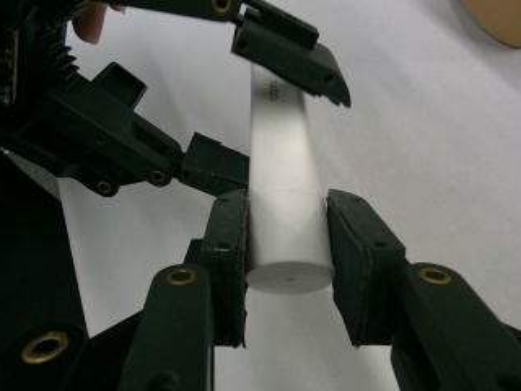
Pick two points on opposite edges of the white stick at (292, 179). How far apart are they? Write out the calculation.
Real span ≈ 1.7 cm
Edge pixels: (250, 178), (318, 180)
Apparent span = √((318 − 250)² + (180 − 178)²) = 68 px
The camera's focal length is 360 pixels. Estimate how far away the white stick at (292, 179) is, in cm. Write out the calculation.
Distance from the camera = focal length × real span / apparent span = 360 × 1.7 / 68 = 9.0 cm
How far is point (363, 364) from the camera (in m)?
0.15
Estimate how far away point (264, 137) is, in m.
0.10
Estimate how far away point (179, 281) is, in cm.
6.5
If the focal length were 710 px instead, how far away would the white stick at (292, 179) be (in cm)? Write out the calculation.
Distance from the camera = focal length × real span / apparent span = 710 × 1.7 / 68 = 17.8 cm
